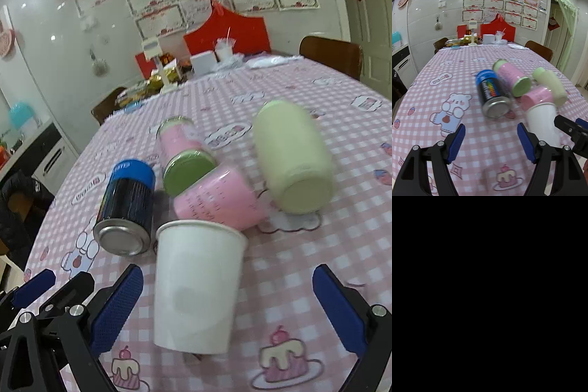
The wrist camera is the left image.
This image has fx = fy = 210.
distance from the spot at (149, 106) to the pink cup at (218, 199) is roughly 62.9 centimetres
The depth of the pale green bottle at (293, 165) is 15.9 centimetres.
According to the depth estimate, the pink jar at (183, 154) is 22.2 centimetres from the camera.
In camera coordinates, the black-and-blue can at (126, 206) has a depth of 21.4 centimetres.
